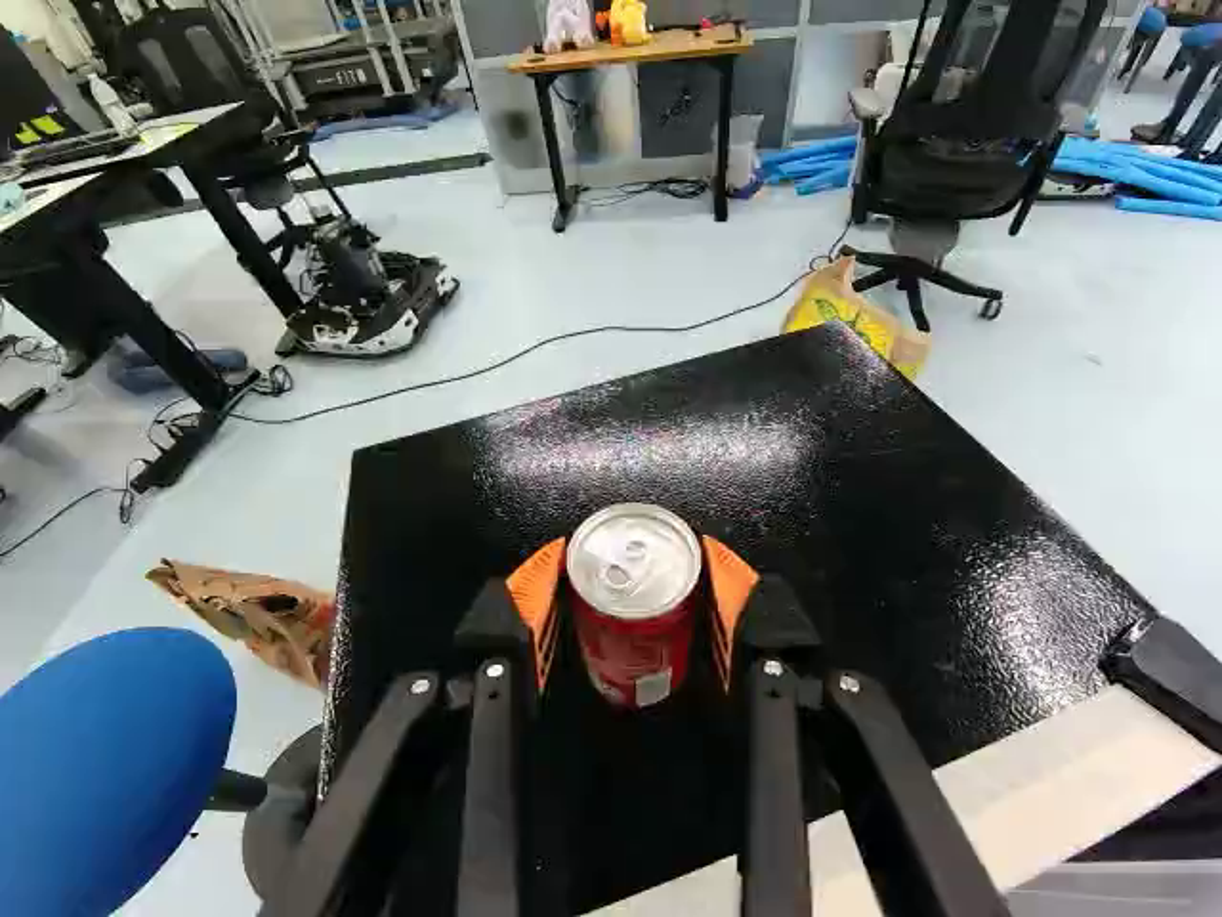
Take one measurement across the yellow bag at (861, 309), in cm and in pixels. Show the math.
Real span ~ 40.5 cm
Opposite edges: (802, 288), (929, 335)
Span in pixels = sqrt((929 - 802)**2 + (335 - 288)**2) = 135 px
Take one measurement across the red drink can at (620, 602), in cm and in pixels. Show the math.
Real span ~ 4.8 cm
Opposite edges: (574, 596), (693, 613)
Span in pixels = sqrt((693 - 574)**2 + (613 - 596)**2) = 120 px
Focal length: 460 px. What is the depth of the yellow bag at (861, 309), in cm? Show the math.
Distance = focal length * real span / span in pixels = 460 * 40.5 / 135 = 138.0 cm
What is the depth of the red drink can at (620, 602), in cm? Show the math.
Distance = focal length * real span / span in pixels = 460 * 4.8 / 120 = 18.4 cm
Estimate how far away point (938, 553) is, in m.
0.286
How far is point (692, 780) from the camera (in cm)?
22.6
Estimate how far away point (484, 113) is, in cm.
253.3
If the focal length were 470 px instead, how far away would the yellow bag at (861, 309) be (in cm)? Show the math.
Distance = focal length * real span / span in pixels = 470 * 40.5 / 135 = 141.0 cm
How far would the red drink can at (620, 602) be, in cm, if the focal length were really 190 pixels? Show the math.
Distance = focal length * real span / span in pixels = 190 * 4.8 / 120 = 7.6 cm
